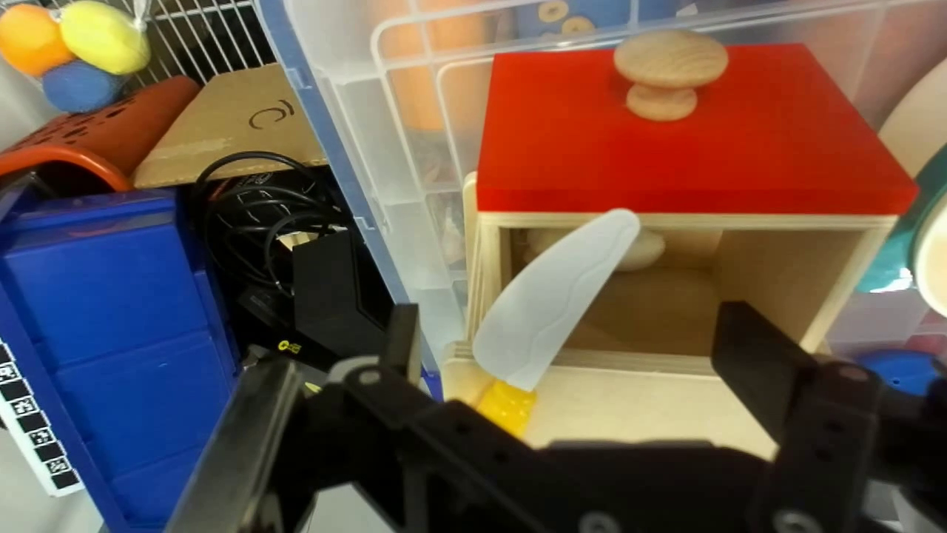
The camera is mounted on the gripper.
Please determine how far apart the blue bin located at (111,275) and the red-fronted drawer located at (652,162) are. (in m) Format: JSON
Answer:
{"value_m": 0.419}
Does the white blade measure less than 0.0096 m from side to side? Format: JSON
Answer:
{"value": false}
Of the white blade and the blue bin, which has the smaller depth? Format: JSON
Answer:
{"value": "white blade"}
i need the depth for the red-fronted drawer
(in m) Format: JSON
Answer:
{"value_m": 0.156}
